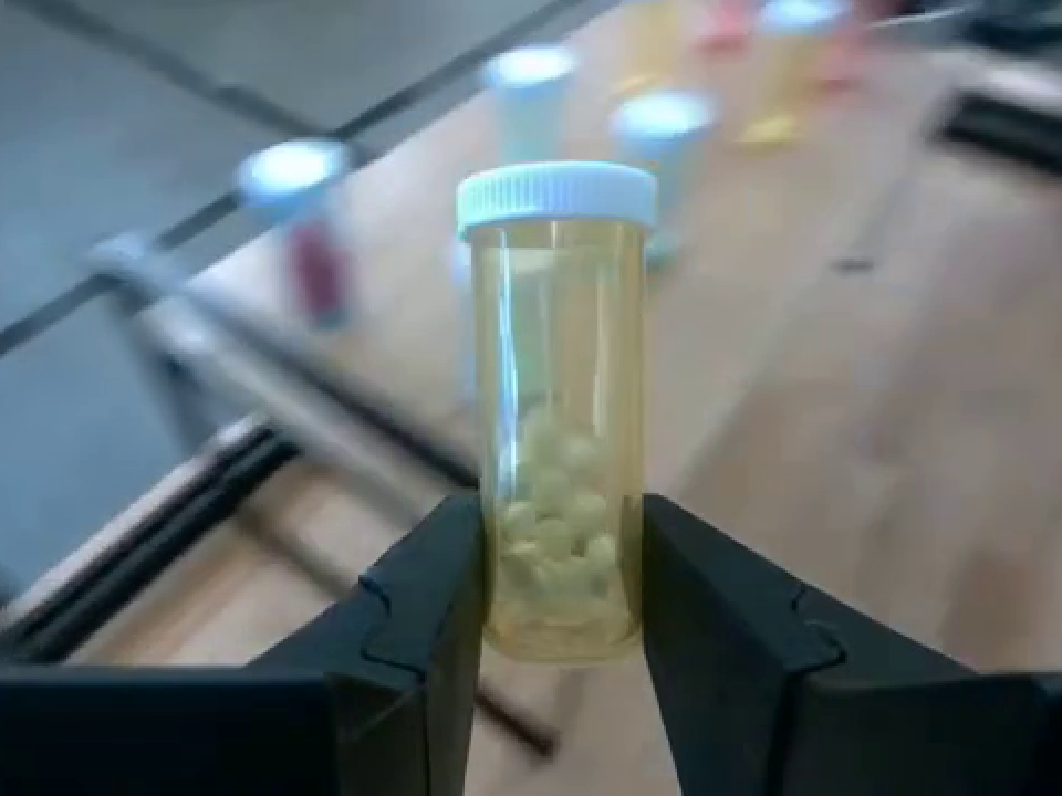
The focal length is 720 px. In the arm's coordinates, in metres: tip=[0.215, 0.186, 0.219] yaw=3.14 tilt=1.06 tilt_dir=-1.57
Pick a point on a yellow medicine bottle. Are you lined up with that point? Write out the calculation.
Yellow medicine bottle: at (560, 443)
Where the gripper would land if lowered straight down: (571, 528)
Offset right in the image ≈ -0.002 m
Offset up in the image ≈ 0.001 m
Image right, in the arm's axes = (cos(yaw), sin(yaw)) = (cos(3.14), sin(3.14)) = (-1.000, 0.002)
Image up, in the arm's axes = (-sin(yaw), cos(yaw)) = (-0.002, -1.000)
Move = offset right * image right + offset up * image up = -0.002 * (-1.000, 0.002) + 0.001 * (-0.002, -1.000) = (0.002, -0.001) m
Goal = tip + move = (0.215, 0.186) + (0.002, -0.001) = (0.217, 0.185) m
Distance to move = sqrt(0.002^2 + (-0.001)^2) = 0.002 m
Lined up (within 0.02 m)? 0.002 < 0.02, so yes
